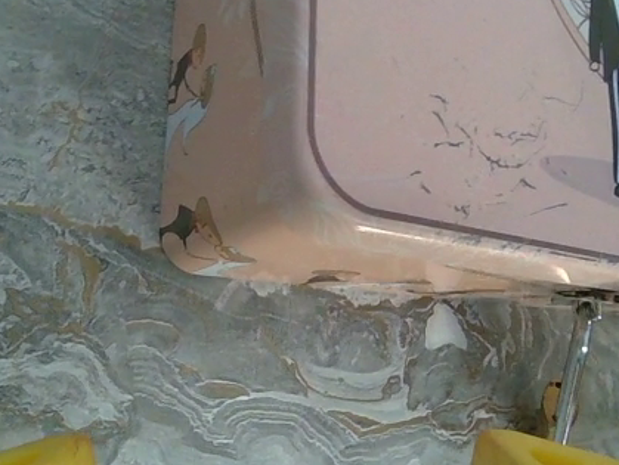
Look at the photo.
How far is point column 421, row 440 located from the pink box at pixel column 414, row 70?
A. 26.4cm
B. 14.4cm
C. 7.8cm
B. 14.4cm
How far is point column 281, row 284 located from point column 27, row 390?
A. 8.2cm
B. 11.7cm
A. 8.2cm
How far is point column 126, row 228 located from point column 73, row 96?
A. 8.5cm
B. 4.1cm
B. 4.1cm
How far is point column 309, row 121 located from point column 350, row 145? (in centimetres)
0.9cm.
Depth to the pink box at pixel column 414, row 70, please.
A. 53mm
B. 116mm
B. 116mm
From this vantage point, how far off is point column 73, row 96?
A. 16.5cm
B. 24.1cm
A. 16.5cm
